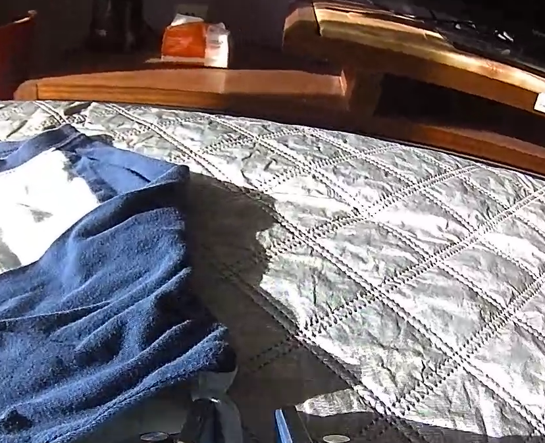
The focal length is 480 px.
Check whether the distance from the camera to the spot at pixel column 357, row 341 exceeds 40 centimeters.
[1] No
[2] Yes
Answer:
[1] No
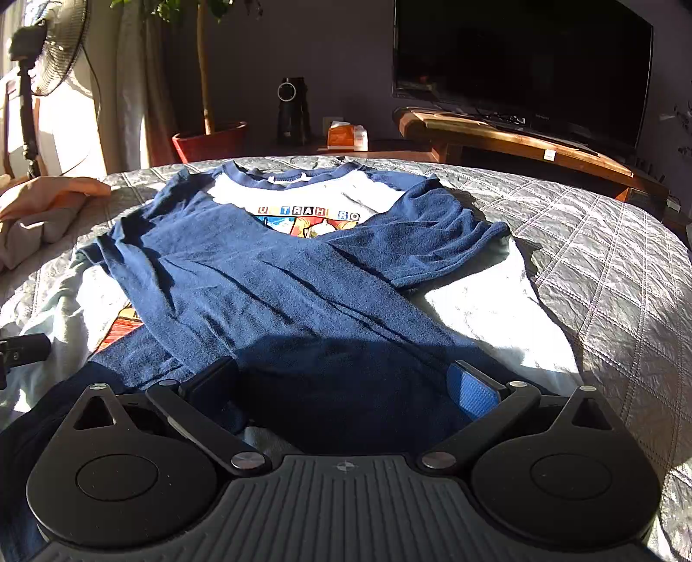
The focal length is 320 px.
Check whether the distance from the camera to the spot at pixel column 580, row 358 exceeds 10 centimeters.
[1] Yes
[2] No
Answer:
[1] Yes
